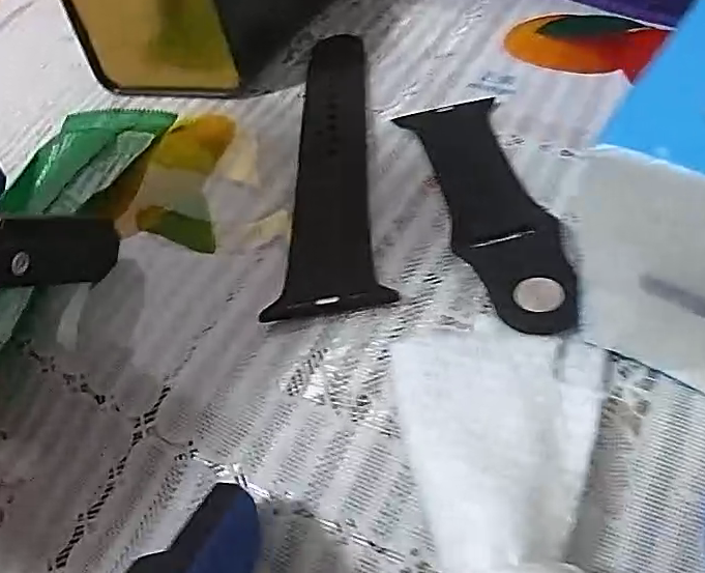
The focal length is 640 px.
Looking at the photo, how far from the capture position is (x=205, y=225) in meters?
0.18

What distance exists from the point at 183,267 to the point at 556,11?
17.0 cm

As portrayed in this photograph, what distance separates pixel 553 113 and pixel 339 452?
125 mm

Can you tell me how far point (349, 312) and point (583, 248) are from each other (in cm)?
5.9

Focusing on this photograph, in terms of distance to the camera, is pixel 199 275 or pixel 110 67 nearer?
pixel 199 275

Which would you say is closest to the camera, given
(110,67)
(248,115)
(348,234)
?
(348,234)

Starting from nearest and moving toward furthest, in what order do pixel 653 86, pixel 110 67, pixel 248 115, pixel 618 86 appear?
pixel 653 86
pixel 618 86
pixel 248 115
pixel 110 67

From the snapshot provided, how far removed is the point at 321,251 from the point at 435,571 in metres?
0.09

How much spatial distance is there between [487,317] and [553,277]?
0.02 m

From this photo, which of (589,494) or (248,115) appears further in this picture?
(248,115)

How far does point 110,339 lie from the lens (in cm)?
16.3

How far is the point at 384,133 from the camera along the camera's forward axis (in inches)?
7.67

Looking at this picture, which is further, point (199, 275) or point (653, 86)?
point (199, 275)

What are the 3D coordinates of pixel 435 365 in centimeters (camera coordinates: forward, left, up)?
(13.2, -1.7, -1.6)

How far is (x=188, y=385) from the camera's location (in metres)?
0.15

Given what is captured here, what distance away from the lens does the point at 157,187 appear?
0.20m

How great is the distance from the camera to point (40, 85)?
0.926 feet

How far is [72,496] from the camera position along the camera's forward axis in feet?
0.44

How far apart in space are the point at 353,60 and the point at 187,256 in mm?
98

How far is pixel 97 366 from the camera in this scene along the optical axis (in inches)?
6.20

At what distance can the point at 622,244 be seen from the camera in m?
0.10

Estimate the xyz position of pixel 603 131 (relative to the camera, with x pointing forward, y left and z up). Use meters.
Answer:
(0.097, -0.040, 0.026)

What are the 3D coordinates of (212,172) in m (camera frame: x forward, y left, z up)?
(0.200, 0.046, 0.036)
